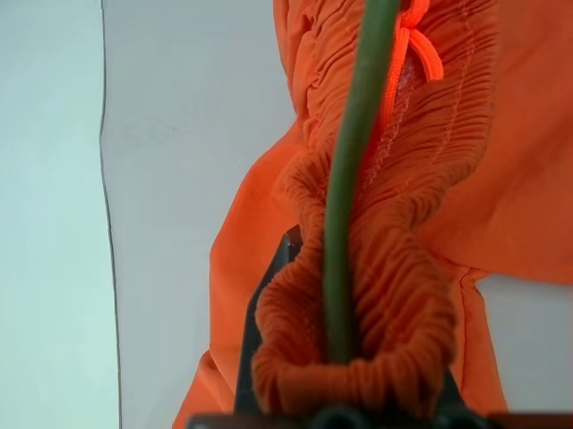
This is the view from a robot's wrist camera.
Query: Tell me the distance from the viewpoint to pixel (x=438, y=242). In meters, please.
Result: 0.171 meters
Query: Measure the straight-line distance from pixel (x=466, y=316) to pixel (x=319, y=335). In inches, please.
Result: 5.0 inches
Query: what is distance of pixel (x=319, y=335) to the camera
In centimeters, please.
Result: 7.3 centimeters
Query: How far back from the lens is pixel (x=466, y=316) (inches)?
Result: 6.6 inches
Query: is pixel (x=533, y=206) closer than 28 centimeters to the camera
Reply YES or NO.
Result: YES
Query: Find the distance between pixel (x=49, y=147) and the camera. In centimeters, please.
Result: 38.5 centimeters
